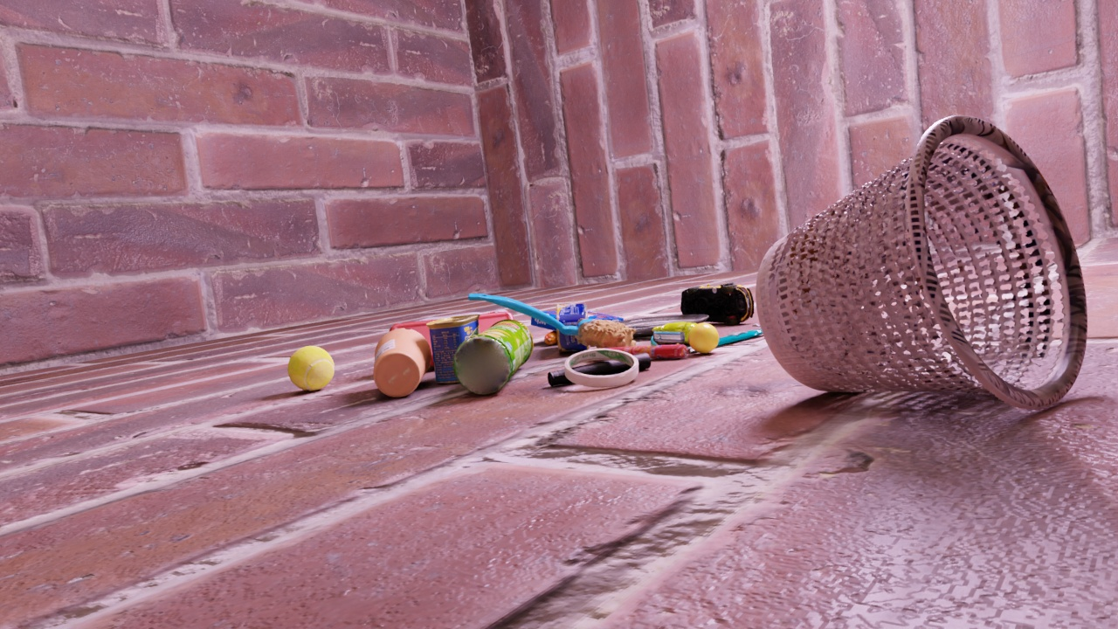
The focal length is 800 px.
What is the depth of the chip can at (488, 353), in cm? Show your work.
Edges: (521, 322), (463, 386)
Real span across the line of sight ≈ 11.0 cm
Span in the image = √((521 - 463)² + (386 - 322)²) = 86 px
Distance from the camera = focal length · real span / span in the image = 800 · 11.0 / 86 = 102.3 cm
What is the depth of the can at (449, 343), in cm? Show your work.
Edges: (453, 316), (453, 382)
Real span across the line of sight ≈ 9.2 cm
Span in the image = 382 - 316 = 66 px
Distance from the camera = focal length · real span / span in the image = 800 · 9.2 / 66 = 111.5 cm
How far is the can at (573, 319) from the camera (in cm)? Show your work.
Edges: (570, 304), (574, 352)
Real span across the line of sight ≈ 7.6 cm
Span in the image = √((574 - 570)² + (352 - 304)²) = 48 px
Distance from the camera = focal length · real span / span in the image = 800 · 7.6 / 48 = 126.7 cm
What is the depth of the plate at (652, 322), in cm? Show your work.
Edges: (630, 327), (708, 316)
Real span across the line of sight ≈ 13.2 cm
Span in the image = √((708 - 630)² + (327 - 316)²) = 79 px
Distance from the camera = focal length · real span / span in the image = 800 · 13.2 / 79 = 133.7 cm
